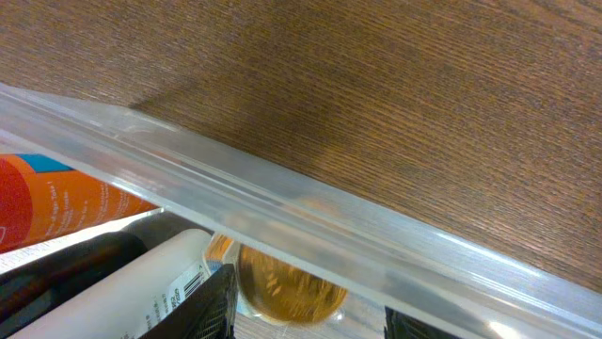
Q: What does the arm have to do, in the gripper's frame, to bring its fingertips to the orange bottle at pixel (57, 201)? In centimeters, please. A rough figure will do. Spell it out.
A: left seven centimetres, up three centimetres, forward zero centimetres
Q: Which horizontal and vertical shift centers the end effector on the white bottle at pixel (124, 305)? In centimeters, please. A rough figure will do. Spell it out.
A: left five centimetres, down zero centimetres
